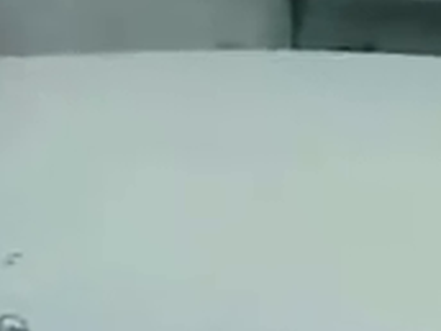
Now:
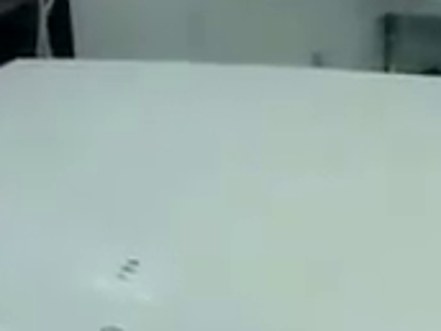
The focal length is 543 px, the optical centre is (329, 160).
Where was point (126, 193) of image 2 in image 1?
[12, 186]
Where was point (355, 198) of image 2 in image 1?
[238, 175]
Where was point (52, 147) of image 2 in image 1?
out of view
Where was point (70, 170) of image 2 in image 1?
out of view
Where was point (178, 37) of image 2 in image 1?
[86, 32]
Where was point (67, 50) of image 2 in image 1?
out of view
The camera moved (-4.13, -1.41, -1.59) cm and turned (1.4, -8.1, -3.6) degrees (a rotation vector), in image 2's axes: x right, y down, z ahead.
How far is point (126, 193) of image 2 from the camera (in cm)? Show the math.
Same point in image 1: (12, 186)
Lens distortion: too large to triangulate
Estimated depth ≈ 55.2 cm
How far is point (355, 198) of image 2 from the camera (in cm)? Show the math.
Same point in image 1: (238, 175)
Lens distortion: small
With the camera's turn undone = (238, 175) rotated by (-1.4, 8.1, 3.6) degrees = (314, 185)
Disparity in x = 314 - 355 = -41 px
Pixels from centre = 314 - 329 = -15 px
Depth = (focal length · move right - pixels from centre · move ahead) / disparity = (543 · (-4.13) - (-15) · (-1.59)) / (-41) = (-2242.59 - 23.85) / (-41) = -2266.44 / (-41) = 55.3 cm
